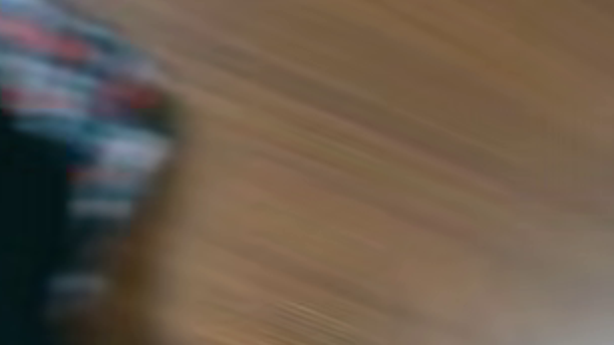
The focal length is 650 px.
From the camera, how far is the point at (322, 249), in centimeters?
34.4
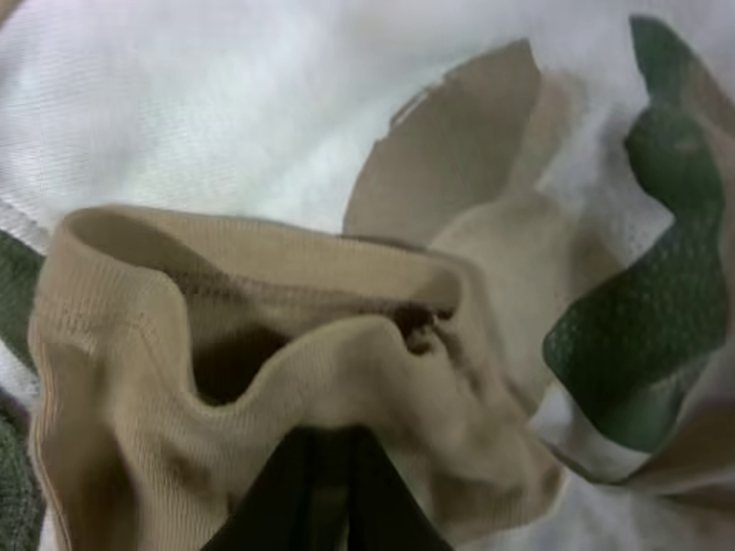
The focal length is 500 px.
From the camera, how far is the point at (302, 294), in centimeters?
8.9
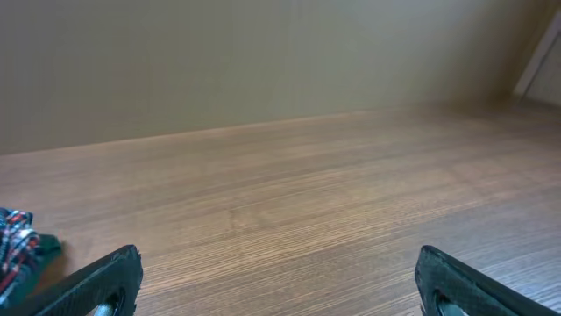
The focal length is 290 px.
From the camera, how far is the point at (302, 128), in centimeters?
62.1
